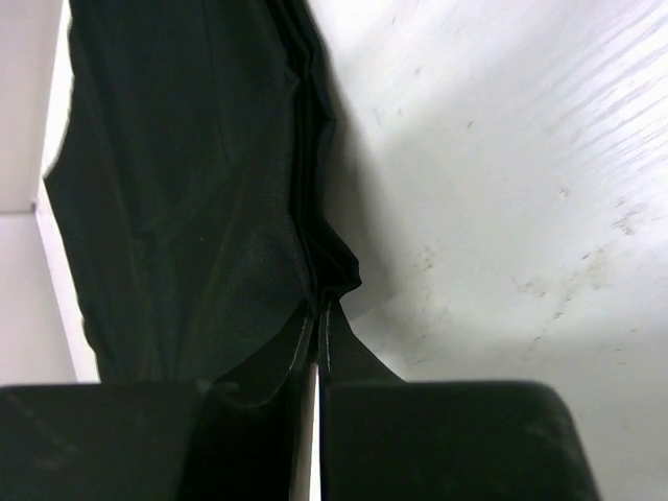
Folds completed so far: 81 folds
Q1. Which one is closer to the lens, the spot at 642,163 or the spot at 185,136, in this image?
A1. The spot at 642,163.

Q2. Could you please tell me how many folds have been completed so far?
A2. 81 folds

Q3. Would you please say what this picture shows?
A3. The picture shows a dark gripper pinching the edge of a piece of black fabric over a pale, marked surface.

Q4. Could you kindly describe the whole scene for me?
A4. A piece of black fabric lies across a whitish surface that has scattered smudges and scuff marks. Two dark gripper fingers reach in from the bottom of the view and meet at a fold along the fabric's edge. A pale background can be seen at the left side.

Q5. If I'm looking through this camera, how far away is the spot at 331,182? Spell it out.
A5. Eighteen centimetres.

Q6. I need to know which of the spot at 22,325 and the spot at 424,134 is farther from the camera.
A6. The spot at 22,325.

Q7. please estimate depth for the cloth at 188,177
Spell it out.
A7. Twenty-seven centimetres.

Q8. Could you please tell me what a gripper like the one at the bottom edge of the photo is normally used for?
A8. It is normally used for grasping, holding and moving objects.

